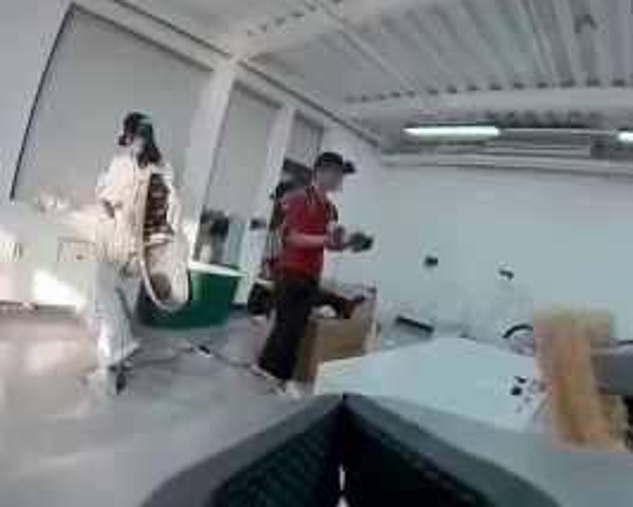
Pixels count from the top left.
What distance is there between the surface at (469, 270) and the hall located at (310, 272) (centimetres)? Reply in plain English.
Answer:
Measured point to point, the surface at (469, 270) and the hall located at (310, 272) are 305.9 centimetres apart.
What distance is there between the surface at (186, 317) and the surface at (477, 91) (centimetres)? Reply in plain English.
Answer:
Measured point to point, the surface at (186, 317) and the surface at (477, 91) are 352.5 centimetres apart.
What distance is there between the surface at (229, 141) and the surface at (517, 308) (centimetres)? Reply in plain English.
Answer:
Measured point to point, the surface at (229, 141) and the surface at (517, 308) are 392.3 centimetres apart.
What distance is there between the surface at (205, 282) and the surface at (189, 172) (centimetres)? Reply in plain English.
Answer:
Measured point to point, the surface at (205, 282) and the surface at (189, 172) are 119.3 centimetres apart.
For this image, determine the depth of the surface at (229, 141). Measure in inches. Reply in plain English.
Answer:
From the viewpoint of this photo, the surface at (229, 141) is 146.7 inches away.
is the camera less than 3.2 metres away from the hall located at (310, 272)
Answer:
Yep.
